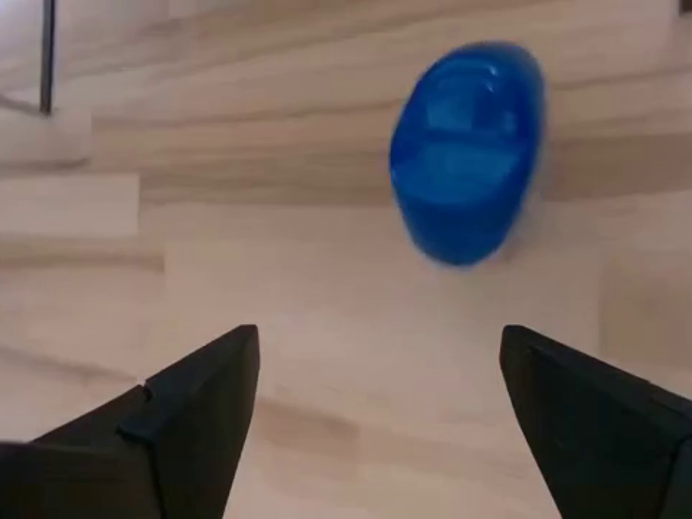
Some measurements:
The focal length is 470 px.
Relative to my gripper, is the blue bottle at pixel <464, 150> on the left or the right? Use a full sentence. To reach the blue bottle at pixel <464, 150>, the hand has to go right.
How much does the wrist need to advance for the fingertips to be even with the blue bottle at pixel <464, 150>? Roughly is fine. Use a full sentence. Counting only the direction the gripper points, the blue bottle at pixel <464, 150> is ahead of the jaw tips by 0.03 meters.
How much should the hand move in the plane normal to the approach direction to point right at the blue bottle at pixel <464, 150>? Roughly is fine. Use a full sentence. The alignment correction needed for the blue bottle at pixel <464, 150> in the end effector's frame is 0.02 meters right and 0.04 meters up.
